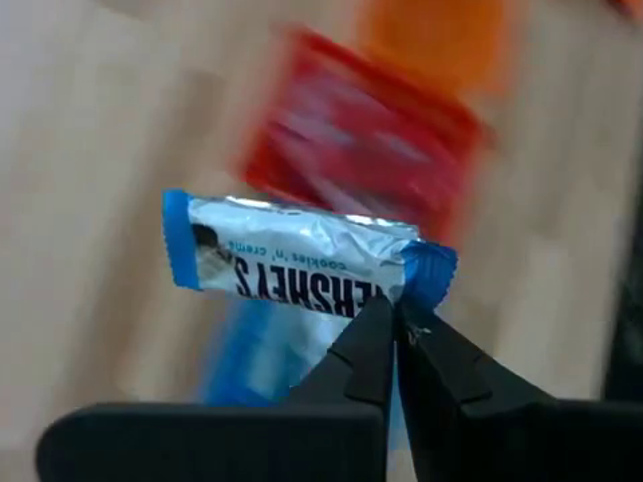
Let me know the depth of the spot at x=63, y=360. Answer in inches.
11.4 in

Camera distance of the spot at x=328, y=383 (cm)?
6.4 cm

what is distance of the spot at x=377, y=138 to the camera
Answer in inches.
11.6 in

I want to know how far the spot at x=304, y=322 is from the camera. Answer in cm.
29.8 cm

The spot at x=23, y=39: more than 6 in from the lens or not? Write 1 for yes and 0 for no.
1

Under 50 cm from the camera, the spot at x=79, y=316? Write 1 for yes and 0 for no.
1

